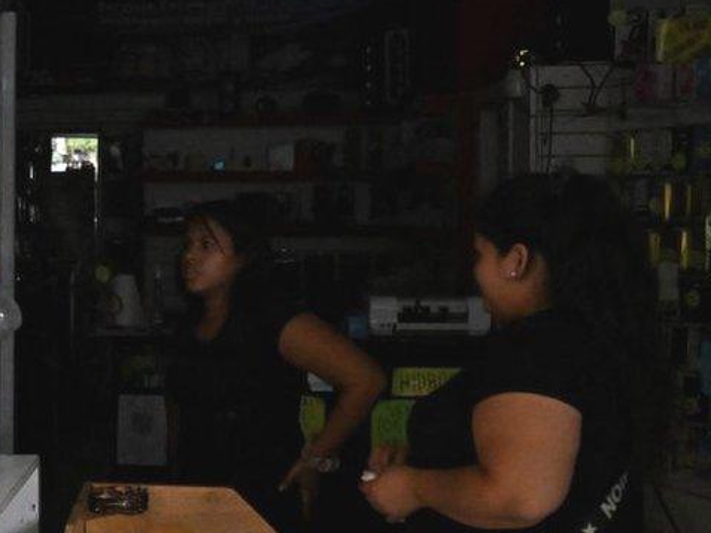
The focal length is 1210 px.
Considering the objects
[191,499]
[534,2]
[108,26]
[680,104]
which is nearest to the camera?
[191,499]

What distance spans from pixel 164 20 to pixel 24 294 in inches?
118

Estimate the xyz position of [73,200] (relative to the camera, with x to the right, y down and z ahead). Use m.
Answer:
(-2.25, -0.54, 9.54)

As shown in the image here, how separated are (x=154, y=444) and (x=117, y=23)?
4494mm

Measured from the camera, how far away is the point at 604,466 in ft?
7.08

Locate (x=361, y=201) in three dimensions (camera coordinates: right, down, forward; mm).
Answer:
(38, -483, 9154)

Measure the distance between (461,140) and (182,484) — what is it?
4748 mm

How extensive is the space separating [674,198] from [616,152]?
20.4 inches

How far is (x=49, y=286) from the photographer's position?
324 inches

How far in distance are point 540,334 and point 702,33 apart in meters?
4.46

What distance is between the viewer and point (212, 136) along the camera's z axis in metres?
9.53

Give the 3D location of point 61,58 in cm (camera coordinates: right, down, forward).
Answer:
(-242, -172, 987)

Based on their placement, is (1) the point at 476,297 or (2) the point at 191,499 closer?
(2) the point at 191,499

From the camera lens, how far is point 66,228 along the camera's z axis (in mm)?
9561

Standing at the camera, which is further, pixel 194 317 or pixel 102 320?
pixel 102 320

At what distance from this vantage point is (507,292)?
2.21 m

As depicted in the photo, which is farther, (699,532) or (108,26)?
(108,26)

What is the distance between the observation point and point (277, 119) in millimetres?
9204

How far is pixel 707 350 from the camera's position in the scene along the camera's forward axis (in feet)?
17.6

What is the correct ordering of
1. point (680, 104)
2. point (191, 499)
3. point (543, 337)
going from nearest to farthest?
point (543, 337) → point (191, 499) → point (680, 104)

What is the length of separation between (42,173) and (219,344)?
21.8 ft

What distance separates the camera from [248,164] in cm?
928

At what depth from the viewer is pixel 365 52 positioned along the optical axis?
9321mm
